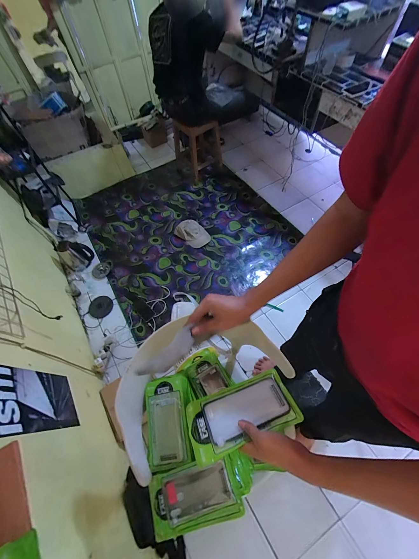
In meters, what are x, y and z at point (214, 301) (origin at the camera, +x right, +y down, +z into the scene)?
(0.009, 0.043, 0.455)

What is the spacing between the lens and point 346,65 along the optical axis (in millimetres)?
1162

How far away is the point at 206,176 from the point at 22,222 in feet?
4.60

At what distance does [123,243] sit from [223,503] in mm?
1560

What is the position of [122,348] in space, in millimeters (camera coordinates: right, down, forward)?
(-498, 391, 1327)

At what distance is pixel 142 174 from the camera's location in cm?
205.0

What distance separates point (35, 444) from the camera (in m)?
0.65

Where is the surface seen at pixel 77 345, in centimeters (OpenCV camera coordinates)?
(-69.6, 34.7, 122.2)

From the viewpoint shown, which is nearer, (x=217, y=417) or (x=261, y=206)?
(x=217, y=417)

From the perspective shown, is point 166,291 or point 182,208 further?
point 182,208

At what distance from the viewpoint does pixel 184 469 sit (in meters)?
0.57

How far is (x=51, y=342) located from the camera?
3.378 feet

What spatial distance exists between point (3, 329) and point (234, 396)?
770 millimetres

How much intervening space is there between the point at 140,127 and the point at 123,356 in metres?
2.12

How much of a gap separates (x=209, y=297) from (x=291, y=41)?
1652 millimetres

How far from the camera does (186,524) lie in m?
0.53

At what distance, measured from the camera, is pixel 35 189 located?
4.710 ft

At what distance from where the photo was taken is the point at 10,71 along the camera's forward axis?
177.0 centimetres

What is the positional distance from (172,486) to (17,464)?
0.33 meters

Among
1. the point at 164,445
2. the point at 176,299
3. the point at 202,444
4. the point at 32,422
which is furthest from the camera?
the point at 176,299

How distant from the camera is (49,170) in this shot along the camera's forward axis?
1.52m

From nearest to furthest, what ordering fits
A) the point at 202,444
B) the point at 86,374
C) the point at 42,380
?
the point at 202,444 < the point at 42,380 < the point at 86,374

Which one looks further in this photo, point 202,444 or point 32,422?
point 32,422
